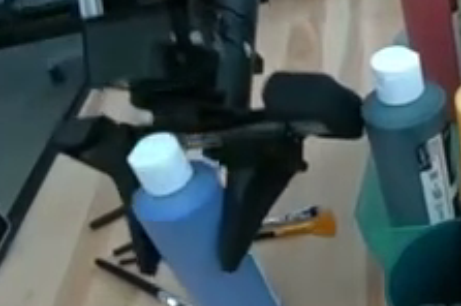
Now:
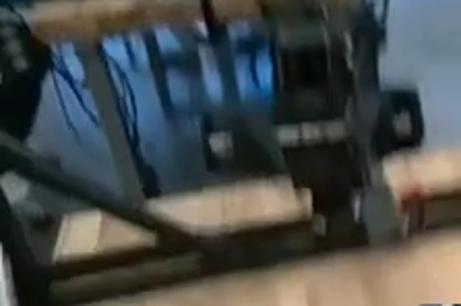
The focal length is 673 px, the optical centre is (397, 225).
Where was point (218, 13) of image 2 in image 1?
out of view
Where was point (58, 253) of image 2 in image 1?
out of view
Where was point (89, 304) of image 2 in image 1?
hidden
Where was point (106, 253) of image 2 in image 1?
out of view
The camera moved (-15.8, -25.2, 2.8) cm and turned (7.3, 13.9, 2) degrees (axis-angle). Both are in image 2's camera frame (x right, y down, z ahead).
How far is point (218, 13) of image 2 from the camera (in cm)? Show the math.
In image 1: out of view, so can't triangulate
Depth ≈ 161.9 cm
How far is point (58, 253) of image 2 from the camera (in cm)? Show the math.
In image 1: out of view, so can't triangulate
Depth ≈ 84.0 cm
